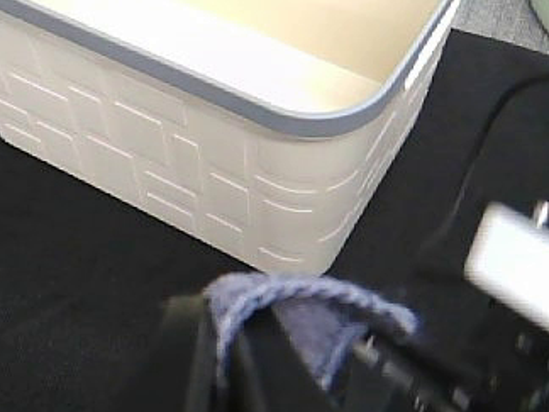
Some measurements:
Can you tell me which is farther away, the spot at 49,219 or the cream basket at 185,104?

The spot at 49,219

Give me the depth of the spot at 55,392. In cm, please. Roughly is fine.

57 cm

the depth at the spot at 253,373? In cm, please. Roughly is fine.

9 cm

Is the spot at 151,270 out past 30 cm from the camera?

Yes

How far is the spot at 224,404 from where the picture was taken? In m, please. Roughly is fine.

0.10 m

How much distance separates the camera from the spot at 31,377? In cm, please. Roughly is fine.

58 cm

